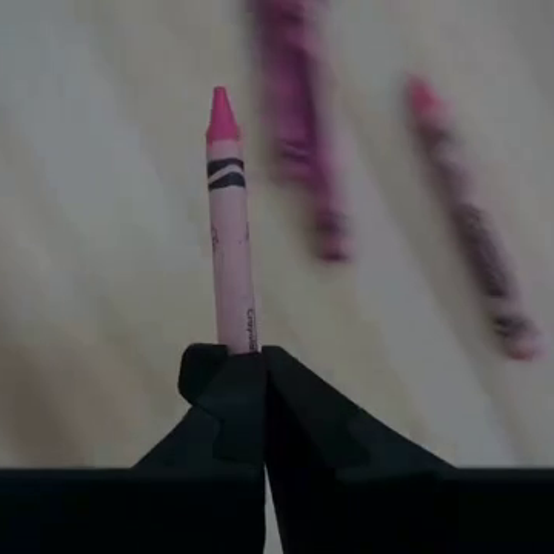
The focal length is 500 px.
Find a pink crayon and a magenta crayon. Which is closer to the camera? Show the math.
Pink crayon: pixel (223, 153), depth ≈ 11.0 cm
Magenta crayon: pixel (514, 328), depth ≈ 14.9 cm
Comparison: 11.0 < 14.9
Answer: pink crayon
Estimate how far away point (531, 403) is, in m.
0.15
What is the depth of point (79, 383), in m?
0.14
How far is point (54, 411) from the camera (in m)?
0.14
